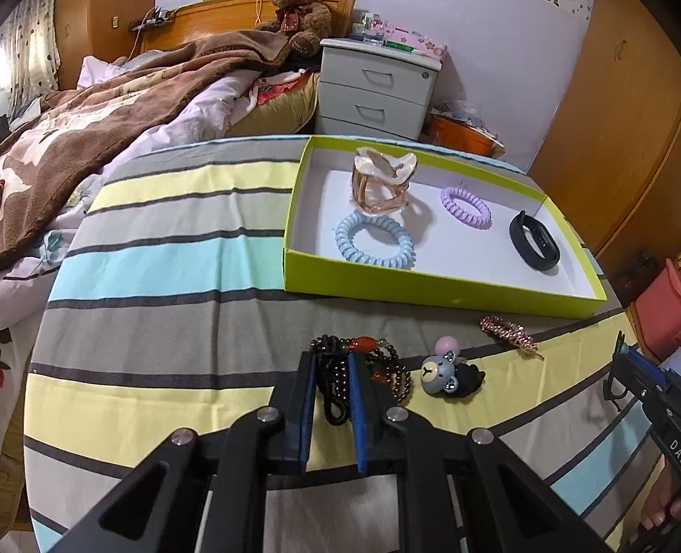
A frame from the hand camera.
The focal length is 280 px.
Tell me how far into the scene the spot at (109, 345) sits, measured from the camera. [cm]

11.9 centimeters

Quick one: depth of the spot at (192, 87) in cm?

49.4 centimeters

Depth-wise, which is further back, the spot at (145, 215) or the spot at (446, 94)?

the spot at (446, 94)

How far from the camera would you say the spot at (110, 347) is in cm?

11.9 centimeters

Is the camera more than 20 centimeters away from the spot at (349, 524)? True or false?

false

